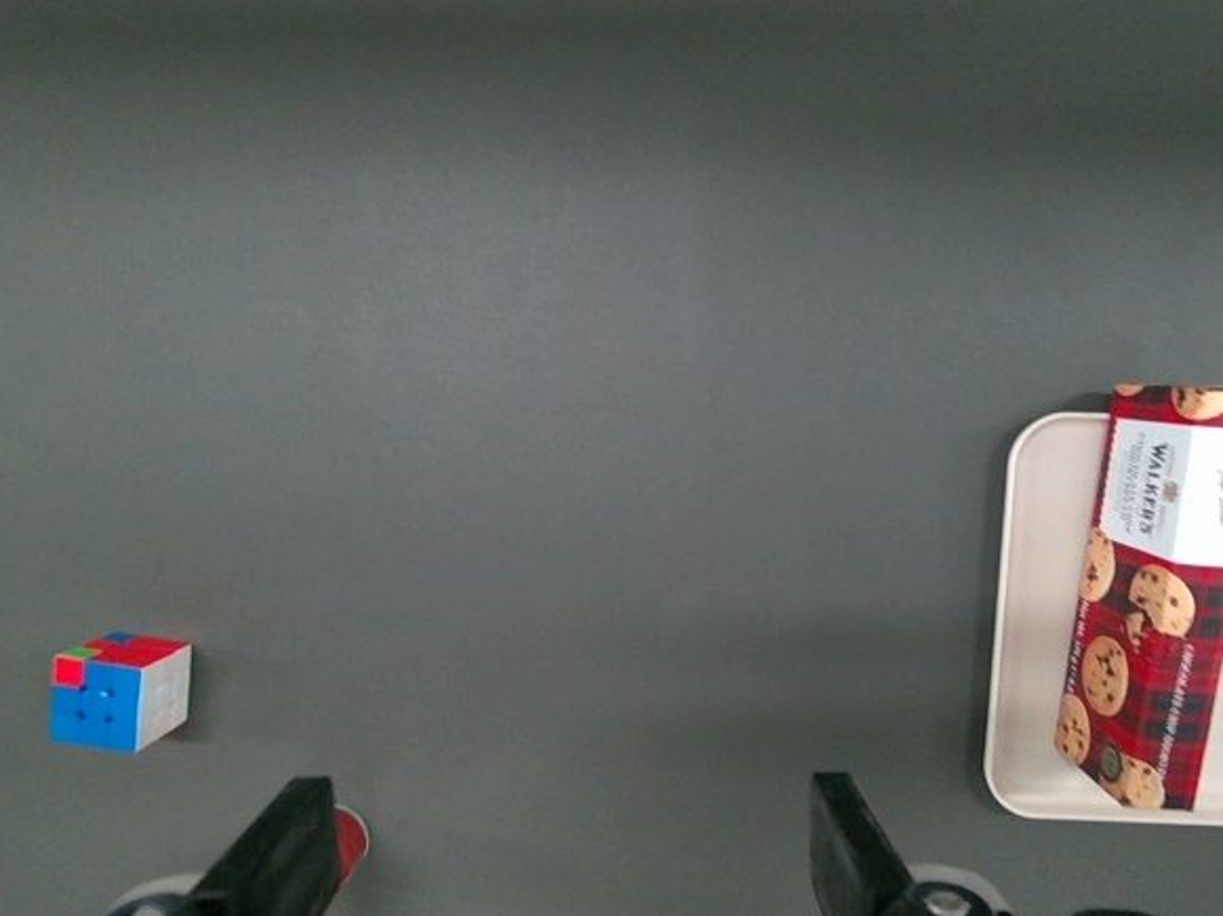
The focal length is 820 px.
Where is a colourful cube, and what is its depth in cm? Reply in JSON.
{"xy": [121, 698], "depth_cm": 49.0}
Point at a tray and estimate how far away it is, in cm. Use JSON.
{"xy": [1026, 632], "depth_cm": 52.7}
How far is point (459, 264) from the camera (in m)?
0.51
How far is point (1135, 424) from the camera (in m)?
0.48
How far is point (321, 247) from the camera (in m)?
0.51
